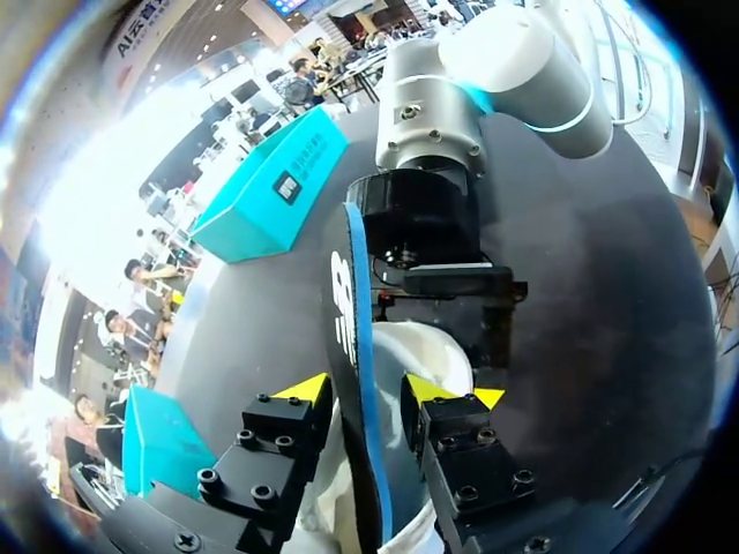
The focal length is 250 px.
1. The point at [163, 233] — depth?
Looks like 3.334 meters.
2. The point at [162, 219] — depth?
Looks like 3.314 meters.
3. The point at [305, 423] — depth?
Looks like 0.073 meters.
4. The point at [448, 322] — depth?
Looks like 0.222 meters.
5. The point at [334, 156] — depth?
Looks like 0.531 meters.
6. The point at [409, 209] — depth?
Looks like 0.104 meters.
